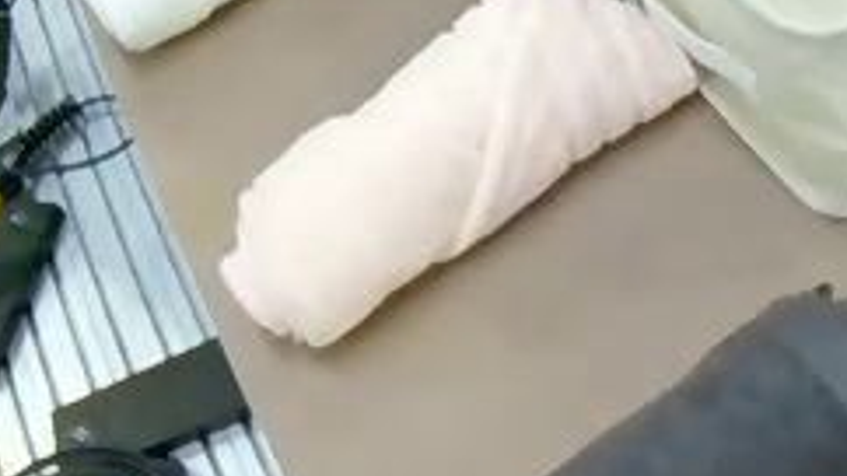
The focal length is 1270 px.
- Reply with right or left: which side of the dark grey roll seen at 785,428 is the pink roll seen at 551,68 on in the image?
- Left
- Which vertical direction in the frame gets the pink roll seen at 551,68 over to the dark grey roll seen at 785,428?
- Down
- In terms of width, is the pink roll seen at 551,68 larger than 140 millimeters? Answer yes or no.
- No
